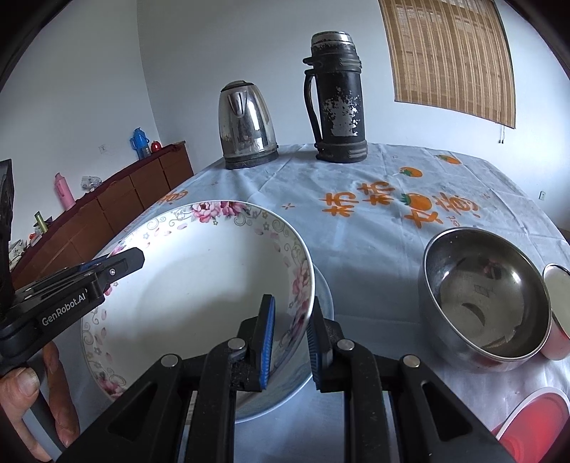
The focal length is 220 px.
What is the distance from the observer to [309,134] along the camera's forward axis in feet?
5.45

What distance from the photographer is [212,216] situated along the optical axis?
187 millimetres

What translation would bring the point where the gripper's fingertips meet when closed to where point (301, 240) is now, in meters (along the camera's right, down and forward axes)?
(0.008, -0.039, 0.010)

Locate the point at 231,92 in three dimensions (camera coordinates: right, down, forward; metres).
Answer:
(-0.142, -0.390, 0.446)

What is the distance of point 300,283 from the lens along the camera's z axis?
129 mm

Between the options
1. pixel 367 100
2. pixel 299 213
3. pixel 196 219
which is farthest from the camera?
pixel 367 100

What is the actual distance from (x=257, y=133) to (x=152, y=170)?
5.984ft

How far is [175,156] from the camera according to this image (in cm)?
201.7

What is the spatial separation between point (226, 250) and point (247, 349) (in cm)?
11.1

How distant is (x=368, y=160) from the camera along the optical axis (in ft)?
1.56

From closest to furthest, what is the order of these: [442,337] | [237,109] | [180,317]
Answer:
1. [442,337]
2. [180,317]
3. [237,109]

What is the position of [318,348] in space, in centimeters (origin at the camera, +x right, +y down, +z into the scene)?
(1.2, 3.9, 7.6)

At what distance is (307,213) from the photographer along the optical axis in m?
0.31

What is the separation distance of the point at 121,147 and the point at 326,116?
2423 mm

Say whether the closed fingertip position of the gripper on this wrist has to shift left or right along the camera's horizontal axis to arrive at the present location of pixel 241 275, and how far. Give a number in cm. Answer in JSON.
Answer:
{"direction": "left", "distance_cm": 3.5}

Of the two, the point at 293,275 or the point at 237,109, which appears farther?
the point at 237,109

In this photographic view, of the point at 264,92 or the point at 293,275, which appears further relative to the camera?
the point at 264,92

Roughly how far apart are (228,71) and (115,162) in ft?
4.89

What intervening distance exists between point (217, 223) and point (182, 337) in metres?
0.10

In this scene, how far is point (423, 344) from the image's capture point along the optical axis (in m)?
0.14

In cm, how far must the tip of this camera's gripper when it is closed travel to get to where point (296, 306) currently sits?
0.8

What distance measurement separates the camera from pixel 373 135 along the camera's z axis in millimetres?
1484

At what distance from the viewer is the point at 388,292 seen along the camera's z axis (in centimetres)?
18.4

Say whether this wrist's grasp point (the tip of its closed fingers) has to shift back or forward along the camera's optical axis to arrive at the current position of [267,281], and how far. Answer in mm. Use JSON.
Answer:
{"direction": "forward", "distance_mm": 22}

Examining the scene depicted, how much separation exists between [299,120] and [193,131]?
3.914ft

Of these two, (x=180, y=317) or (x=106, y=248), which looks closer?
(x=180, y=317)

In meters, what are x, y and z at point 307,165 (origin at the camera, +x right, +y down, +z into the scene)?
(0.047, -0.186, 0.489)
